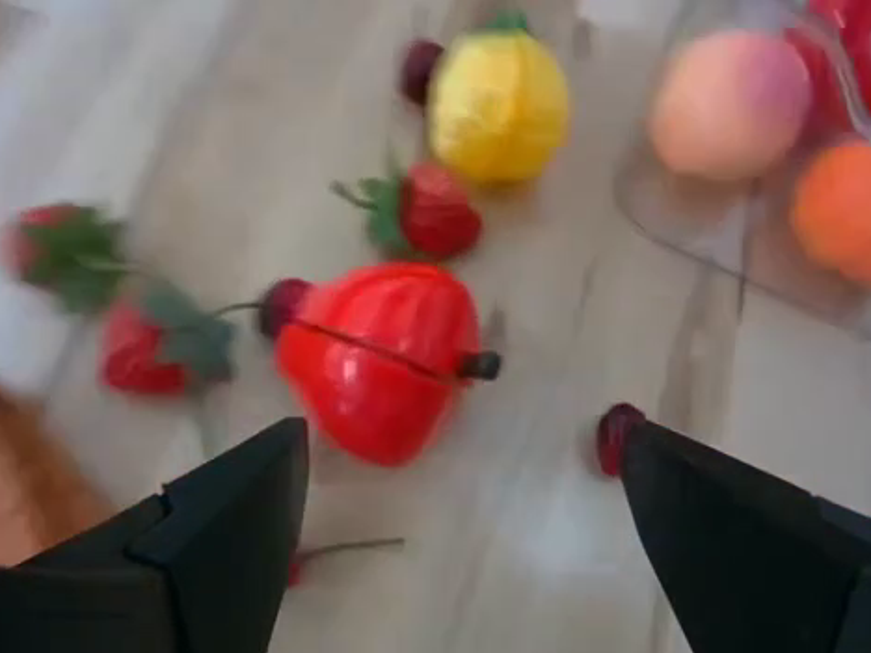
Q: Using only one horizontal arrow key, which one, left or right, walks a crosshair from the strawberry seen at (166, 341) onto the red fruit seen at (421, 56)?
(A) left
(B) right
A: (B)
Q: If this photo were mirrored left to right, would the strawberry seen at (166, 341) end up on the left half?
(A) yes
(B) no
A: (B)
